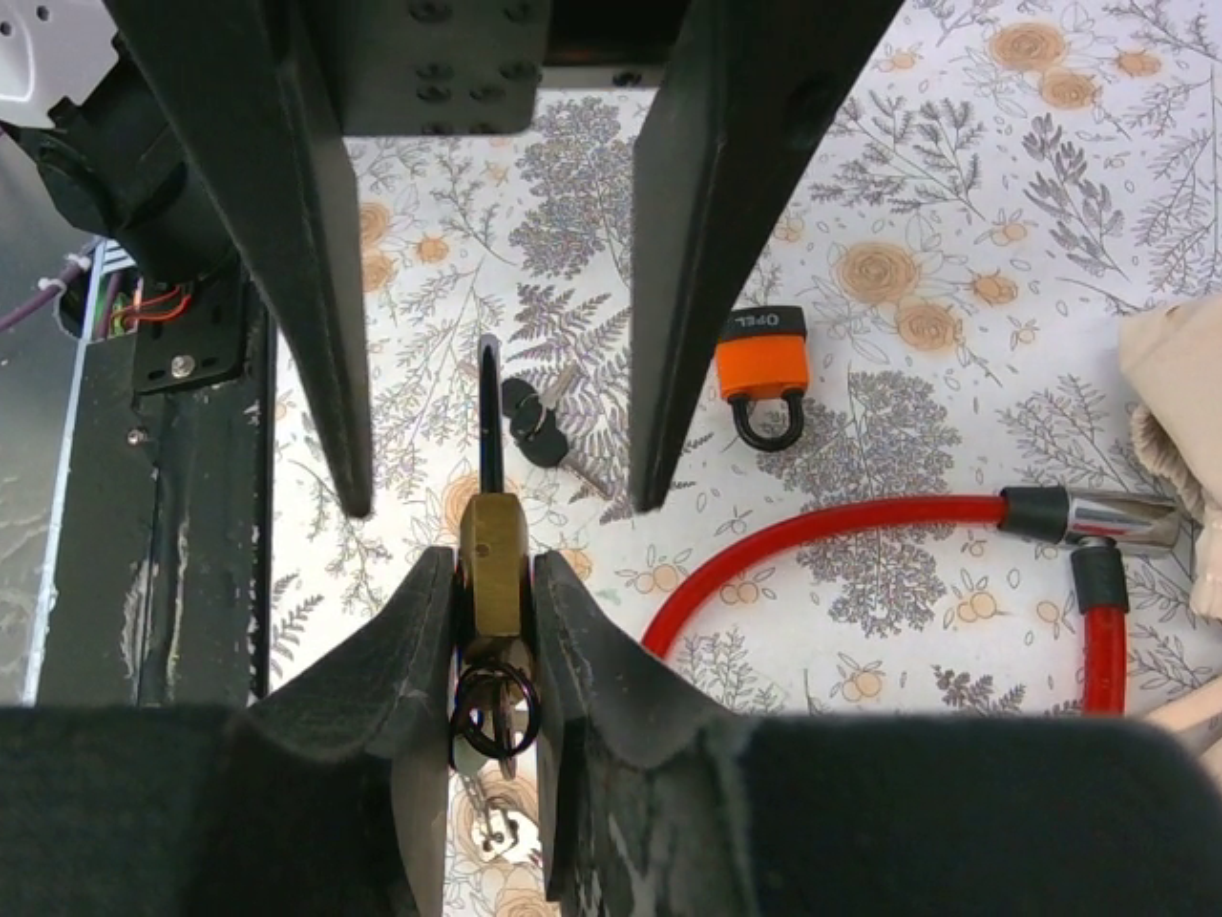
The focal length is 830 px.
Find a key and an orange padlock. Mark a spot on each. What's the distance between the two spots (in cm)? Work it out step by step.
Key: pixel (545, 449), depth ≈ 41.3 cm
Orange padlock: pixel (764, 333), depth ≈ 39.9 cm
Gap in the image plane ≈ 11.9 cm
Depth gap = 41.3 − 39.9 = 1.4 cm
Total distance = √(gap in the image plane² + depth gap²) = √(11.9² + 1.4²) = 12.0 cm
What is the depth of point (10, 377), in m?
0.527
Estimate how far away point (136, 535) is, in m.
0.450
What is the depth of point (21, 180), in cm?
61.8
